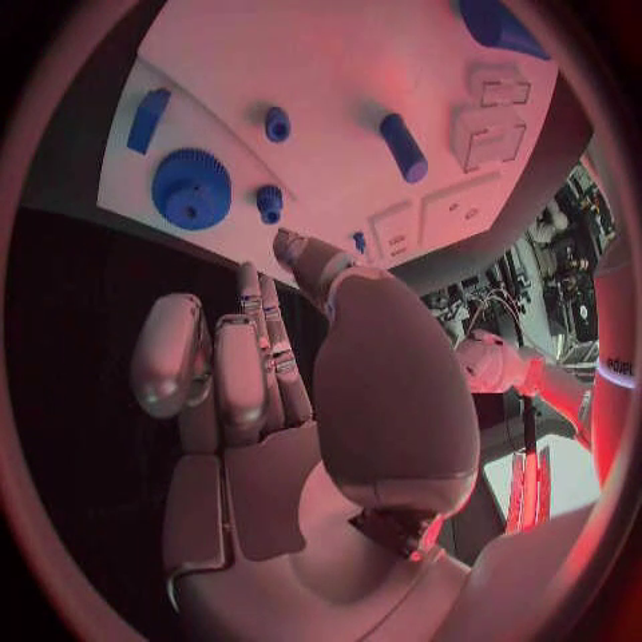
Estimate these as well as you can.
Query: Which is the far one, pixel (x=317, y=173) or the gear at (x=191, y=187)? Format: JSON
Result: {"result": "pixel (x=317, y=173)"}
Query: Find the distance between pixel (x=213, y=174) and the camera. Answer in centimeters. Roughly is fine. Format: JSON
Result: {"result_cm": 9}
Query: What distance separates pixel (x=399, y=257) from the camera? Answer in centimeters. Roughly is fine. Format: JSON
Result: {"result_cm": 28}
